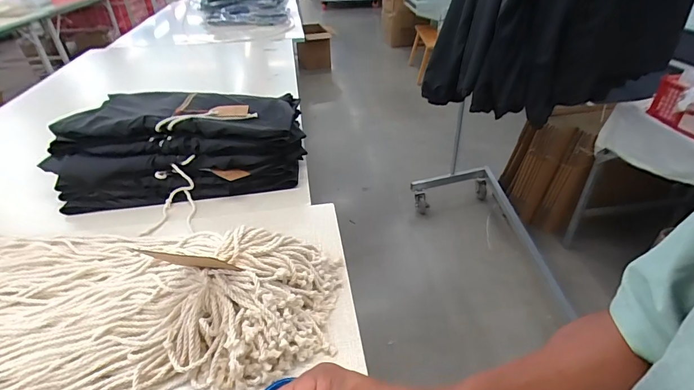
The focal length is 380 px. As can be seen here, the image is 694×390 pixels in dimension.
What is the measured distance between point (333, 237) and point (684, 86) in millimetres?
1296

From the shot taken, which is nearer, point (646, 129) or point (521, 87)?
point (521, 87)

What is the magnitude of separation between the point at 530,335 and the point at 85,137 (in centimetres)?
152.6

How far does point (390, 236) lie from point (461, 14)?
3.779ft

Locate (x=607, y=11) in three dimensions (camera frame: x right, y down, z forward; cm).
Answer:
(69.2, -48.7, 100.0)

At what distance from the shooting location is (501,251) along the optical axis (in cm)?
197.7

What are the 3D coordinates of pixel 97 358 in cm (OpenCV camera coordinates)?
(-37.1, 24.3, 55.8)

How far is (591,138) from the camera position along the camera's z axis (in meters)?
1.578

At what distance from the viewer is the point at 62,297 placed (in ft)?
2.089

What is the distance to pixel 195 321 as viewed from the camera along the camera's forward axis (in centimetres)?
57.5

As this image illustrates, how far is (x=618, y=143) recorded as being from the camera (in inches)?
57.32

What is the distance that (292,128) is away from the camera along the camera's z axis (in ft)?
3.283

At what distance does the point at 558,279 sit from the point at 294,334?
151.8 cm

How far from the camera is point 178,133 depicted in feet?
2.921

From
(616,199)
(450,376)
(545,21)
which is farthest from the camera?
(616,199)

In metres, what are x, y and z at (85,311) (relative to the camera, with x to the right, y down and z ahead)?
(-0.423, 0.188, 0.608)

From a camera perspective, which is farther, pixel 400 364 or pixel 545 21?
pixel 400 364

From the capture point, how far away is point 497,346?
4.411 ft

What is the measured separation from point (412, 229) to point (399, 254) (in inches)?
7.68

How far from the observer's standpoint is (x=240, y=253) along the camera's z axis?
615 mm

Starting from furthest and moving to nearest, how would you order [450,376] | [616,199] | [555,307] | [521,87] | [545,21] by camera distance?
[616,199]
[555,307]
[450,376]
[521,87]
[545,21]

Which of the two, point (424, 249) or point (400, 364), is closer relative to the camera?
point (400, 364)

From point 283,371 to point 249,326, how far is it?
82mm
